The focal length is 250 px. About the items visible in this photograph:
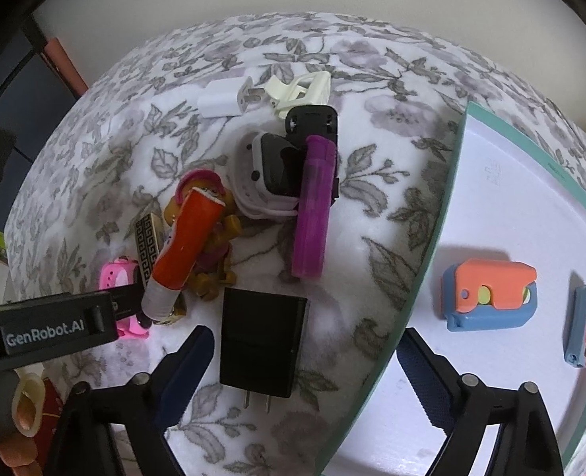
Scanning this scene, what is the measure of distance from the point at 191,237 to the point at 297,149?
0.08 metres

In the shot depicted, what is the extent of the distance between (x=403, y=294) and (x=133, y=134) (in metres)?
0.32

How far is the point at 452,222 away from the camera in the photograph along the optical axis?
13.9 cm

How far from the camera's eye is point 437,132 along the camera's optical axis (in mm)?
171

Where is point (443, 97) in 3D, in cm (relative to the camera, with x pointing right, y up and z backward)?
(15.1, 14.9, -18.6)

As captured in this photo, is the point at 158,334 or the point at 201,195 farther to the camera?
the point at 158,334

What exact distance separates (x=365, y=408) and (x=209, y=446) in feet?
0.34

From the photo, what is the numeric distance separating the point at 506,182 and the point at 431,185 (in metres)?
0.08

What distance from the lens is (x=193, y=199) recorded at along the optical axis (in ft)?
0.37

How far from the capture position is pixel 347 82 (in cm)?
20.5

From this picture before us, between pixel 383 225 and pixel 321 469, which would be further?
pixel 383 225

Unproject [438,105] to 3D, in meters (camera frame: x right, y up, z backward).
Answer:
(0.139, 0.135, -0.183)

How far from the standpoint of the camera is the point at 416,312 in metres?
0.12

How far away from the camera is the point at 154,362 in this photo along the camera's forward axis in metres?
0.13

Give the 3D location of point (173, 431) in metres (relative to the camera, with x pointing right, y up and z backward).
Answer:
(-0.084, -0.129, -0.113)

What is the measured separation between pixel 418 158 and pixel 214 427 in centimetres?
23.6

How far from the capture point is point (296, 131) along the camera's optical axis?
147 millimetres

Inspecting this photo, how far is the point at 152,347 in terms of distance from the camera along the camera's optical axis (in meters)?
0.14

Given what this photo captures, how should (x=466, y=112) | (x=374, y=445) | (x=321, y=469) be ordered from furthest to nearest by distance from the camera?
1. (x=466, y=112)
2. (x=374, y=445)
3. (x=321, y=469)

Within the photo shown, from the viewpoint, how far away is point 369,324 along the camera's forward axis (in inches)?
5.00

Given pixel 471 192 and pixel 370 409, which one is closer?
pixel 370 409

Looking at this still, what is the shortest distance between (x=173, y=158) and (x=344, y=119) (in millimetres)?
154

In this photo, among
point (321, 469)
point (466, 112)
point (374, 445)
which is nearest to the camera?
point (321, 469)
